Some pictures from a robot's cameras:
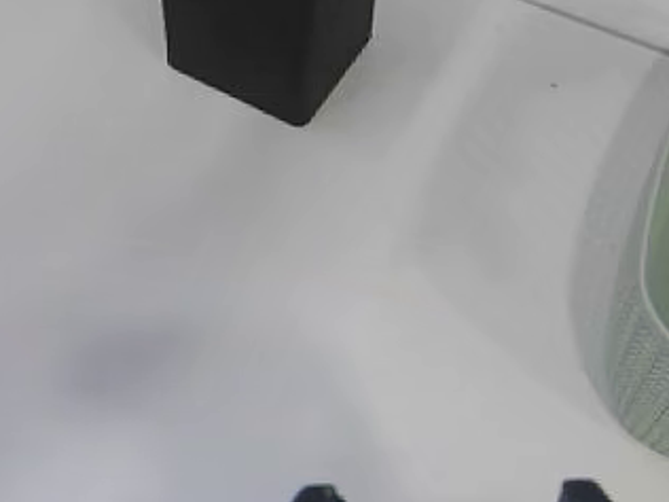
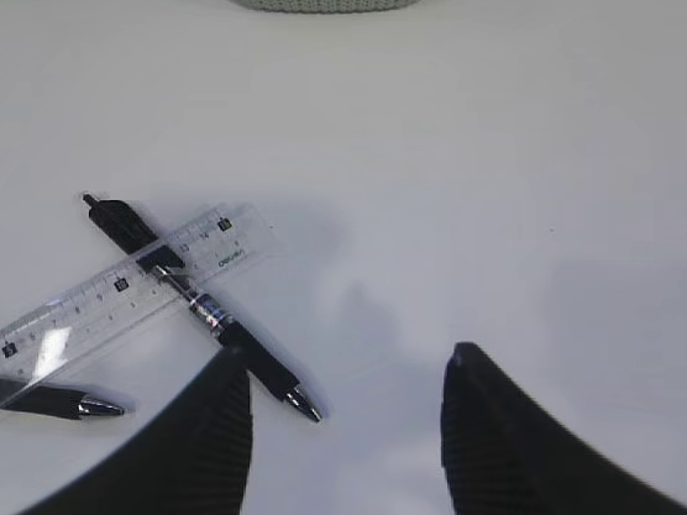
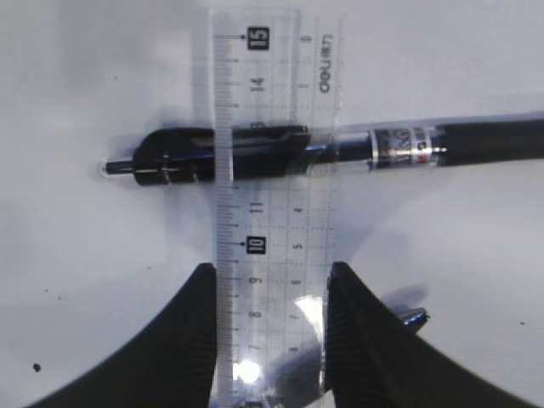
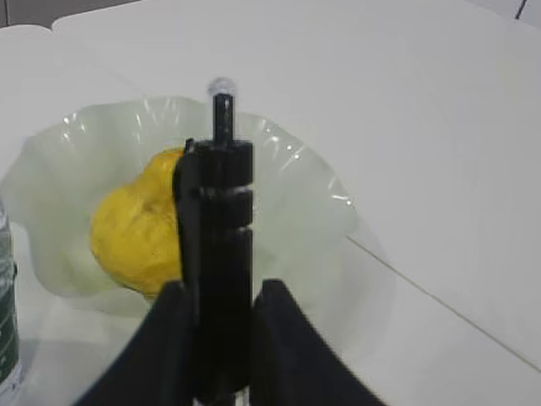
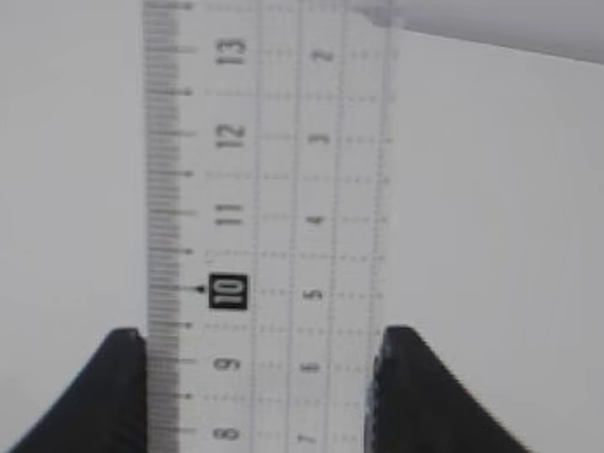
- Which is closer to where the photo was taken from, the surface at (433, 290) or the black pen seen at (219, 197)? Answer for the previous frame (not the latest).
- the black pen seen at (219, 197)
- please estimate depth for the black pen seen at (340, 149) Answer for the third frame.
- 0.113 m
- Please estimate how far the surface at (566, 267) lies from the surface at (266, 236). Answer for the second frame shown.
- 0.137 m
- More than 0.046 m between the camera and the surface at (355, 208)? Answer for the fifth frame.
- yep
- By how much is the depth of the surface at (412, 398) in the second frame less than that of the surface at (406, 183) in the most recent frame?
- 0.287 m
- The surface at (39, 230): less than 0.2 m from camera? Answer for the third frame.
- yep
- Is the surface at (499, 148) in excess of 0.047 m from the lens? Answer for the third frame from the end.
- yep
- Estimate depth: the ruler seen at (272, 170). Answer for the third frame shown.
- 0.113 m
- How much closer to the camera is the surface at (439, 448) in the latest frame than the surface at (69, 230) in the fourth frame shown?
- 0.303 m
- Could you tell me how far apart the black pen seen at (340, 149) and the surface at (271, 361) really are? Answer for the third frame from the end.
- 0.066 m
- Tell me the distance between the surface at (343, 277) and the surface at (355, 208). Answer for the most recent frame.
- 0.009 m
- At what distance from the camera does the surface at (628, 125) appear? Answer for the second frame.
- 0.297 m
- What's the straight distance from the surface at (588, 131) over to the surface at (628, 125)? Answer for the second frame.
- 0.020 m
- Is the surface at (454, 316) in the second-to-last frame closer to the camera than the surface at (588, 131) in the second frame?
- nope
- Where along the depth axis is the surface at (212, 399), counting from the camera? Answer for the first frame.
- 0.412 m
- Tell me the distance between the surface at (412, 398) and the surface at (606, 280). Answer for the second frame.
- 0.102 m
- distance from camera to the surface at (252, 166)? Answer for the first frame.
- 0.478 m
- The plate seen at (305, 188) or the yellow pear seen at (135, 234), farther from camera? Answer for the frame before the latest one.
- the plate
